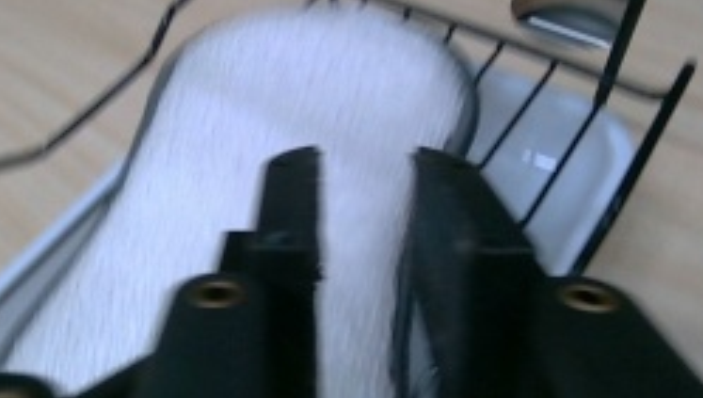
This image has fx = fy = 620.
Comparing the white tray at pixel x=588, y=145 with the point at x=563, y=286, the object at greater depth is the white tray at pixel x=588, y=145.
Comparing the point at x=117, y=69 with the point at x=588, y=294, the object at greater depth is the point at x=117, y=69.
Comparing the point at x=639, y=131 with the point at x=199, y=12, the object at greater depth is the point at x=199, y=12.
